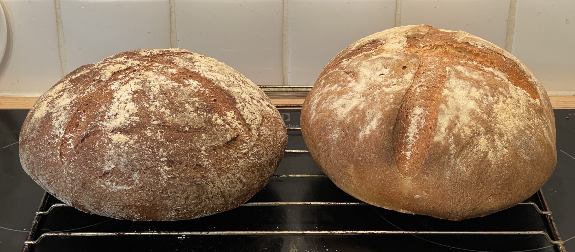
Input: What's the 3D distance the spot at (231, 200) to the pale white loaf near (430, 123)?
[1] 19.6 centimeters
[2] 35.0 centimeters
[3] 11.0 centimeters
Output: 1
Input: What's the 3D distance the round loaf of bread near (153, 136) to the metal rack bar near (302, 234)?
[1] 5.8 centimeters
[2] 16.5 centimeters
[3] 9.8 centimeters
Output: 2
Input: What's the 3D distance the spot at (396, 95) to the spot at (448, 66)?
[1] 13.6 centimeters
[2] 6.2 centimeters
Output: 2
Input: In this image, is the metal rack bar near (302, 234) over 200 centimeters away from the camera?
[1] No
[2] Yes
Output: 1
